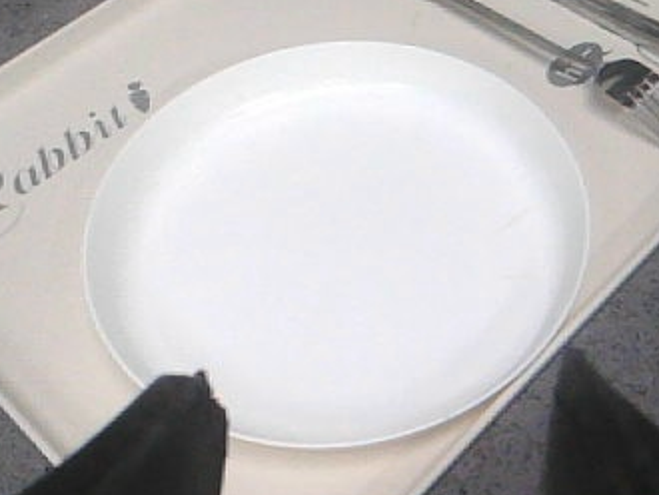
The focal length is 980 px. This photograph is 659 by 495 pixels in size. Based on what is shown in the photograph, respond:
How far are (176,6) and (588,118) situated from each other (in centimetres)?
20.0

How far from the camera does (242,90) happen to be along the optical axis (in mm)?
410

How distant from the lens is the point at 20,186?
16.04 inches

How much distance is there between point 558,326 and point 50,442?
6.78 inches

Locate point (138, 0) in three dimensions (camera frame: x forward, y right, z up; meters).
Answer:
(0.463, -0.089, 0.116)

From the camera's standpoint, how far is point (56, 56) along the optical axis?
0.45 m

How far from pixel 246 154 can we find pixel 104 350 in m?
0.10

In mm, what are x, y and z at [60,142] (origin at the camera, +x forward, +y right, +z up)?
(420, -113, 44)

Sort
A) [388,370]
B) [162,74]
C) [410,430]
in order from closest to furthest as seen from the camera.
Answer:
1. [410,430]
2. [388,370]
3. [162,74]

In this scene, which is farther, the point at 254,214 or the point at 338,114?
the point at 338,114

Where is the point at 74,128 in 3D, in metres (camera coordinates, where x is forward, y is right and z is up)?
(0.424, -0.108, 0.051)

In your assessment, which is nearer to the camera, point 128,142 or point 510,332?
point 510,332

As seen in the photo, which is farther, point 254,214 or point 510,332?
point 254,214

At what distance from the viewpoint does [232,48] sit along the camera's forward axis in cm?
44.6

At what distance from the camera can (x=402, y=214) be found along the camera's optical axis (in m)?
0.38

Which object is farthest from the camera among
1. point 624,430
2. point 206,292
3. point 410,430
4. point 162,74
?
point 162,74

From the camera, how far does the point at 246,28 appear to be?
1.484 ft

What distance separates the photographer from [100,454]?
9.6cm

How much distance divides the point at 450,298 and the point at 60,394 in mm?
140

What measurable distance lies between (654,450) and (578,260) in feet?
0.82

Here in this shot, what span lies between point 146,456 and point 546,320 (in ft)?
0.83

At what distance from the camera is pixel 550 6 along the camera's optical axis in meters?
0.44

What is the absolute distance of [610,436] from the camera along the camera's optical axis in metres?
0.10
